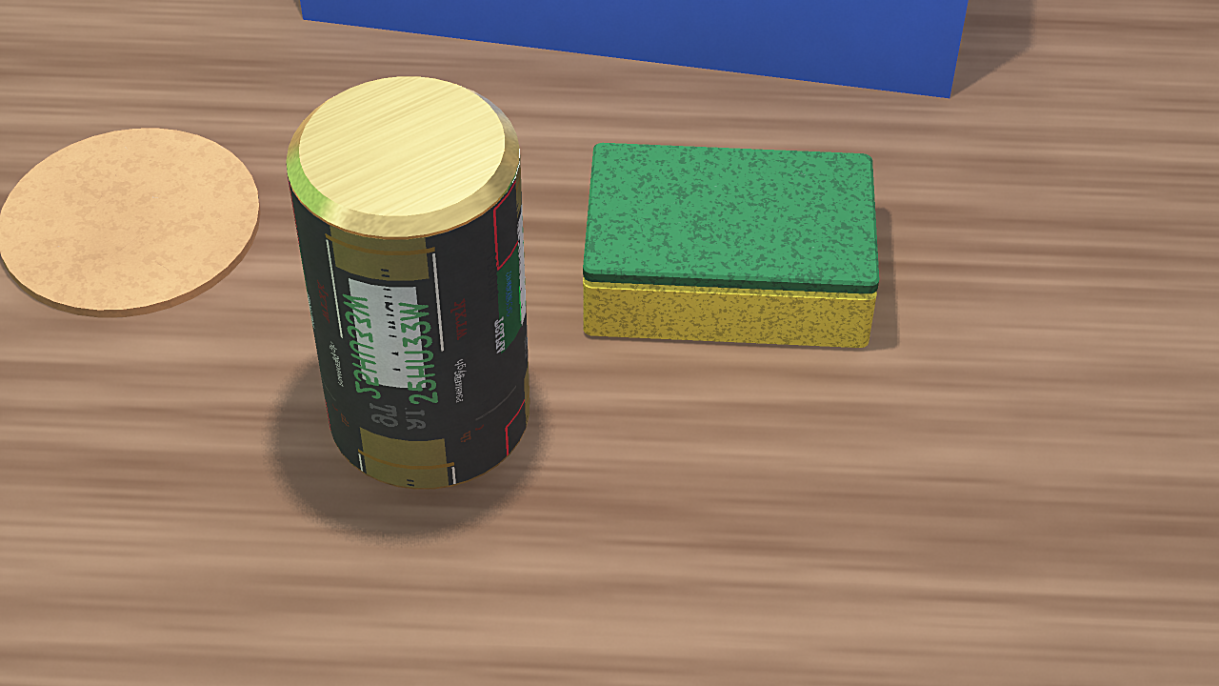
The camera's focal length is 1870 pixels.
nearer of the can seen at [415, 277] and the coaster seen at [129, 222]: The can.
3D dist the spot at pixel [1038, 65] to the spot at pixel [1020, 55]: 0.9cm.
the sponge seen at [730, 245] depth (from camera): 62.5cm.
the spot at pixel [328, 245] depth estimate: 52.0cm.
